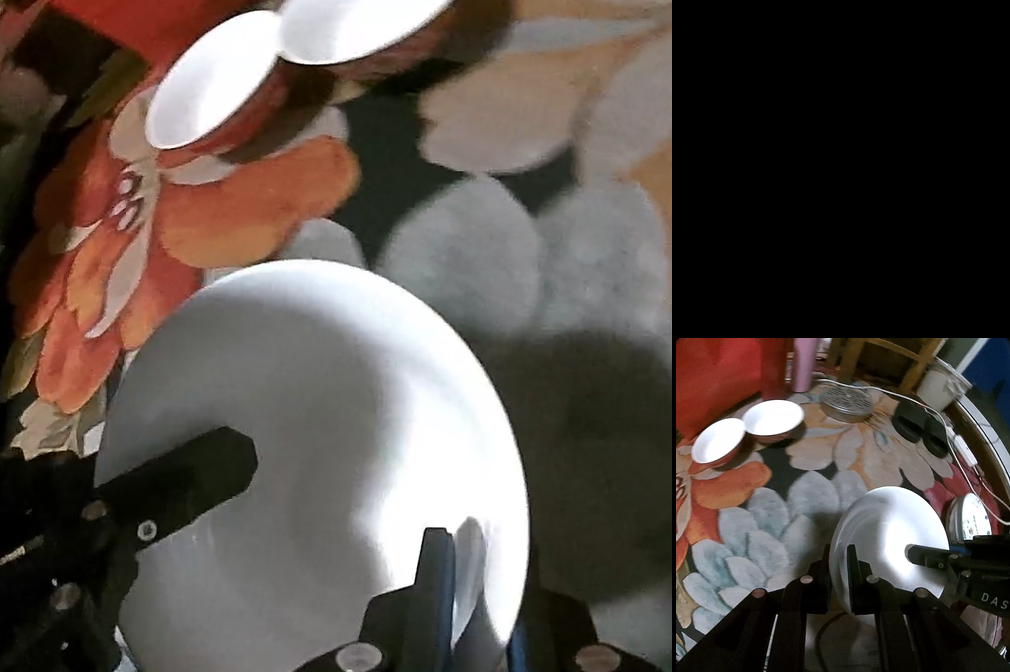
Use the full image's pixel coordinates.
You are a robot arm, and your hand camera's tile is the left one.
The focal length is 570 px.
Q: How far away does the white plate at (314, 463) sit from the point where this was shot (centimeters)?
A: Its depth is about 15.4 cm.
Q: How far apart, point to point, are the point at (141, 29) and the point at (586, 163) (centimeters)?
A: The distance is about 37.3 cm.
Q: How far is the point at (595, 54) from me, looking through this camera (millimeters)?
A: The point at (595, 54) sits about 251 mm away.
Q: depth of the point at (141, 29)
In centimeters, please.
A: Around 40.6 cm.
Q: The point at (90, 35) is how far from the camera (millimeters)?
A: 618 mm from the camera.
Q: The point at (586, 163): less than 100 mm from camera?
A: no
